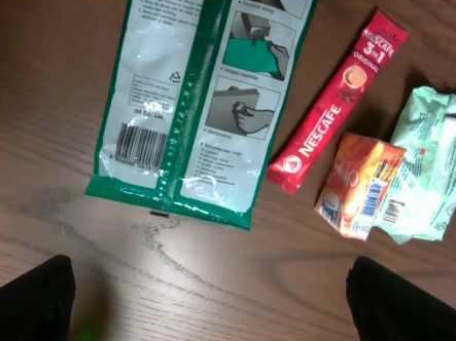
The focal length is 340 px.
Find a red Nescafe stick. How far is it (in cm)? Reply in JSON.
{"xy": [383, 37], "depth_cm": 25.7}
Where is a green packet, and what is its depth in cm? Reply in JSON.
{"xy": [445, 130], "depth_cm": 26.3}
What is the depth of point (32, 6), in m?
0.245
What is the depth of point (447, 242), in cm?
31.1
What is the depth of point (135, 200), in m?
0.270
